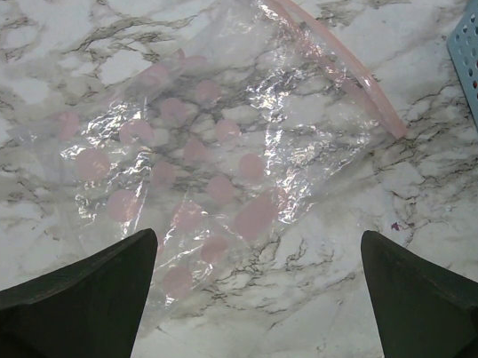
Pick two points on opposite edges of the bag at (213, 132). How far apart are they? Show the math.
True size ≈ 34.8 cm
Edges: (73, 234), (339, 42)
Size in pixels = √((339 - 73)² + (234 - 42)²) = 328 px
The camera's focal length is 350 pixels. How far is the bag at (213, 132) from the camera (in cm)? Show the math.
Depth = focal length · true size / size in pixels = 350 · 34.8 / 328 = 37.1 cm
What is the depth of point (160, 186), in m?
0.360
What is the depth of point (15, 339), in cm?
6.8
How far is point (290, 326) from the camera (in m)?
0.332
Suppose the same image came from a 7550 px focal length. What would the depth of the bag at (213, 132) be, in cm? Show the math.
Depth = focal length · true size / size in pixels = 7550 · 34.8 / 328 = 801.0 cm
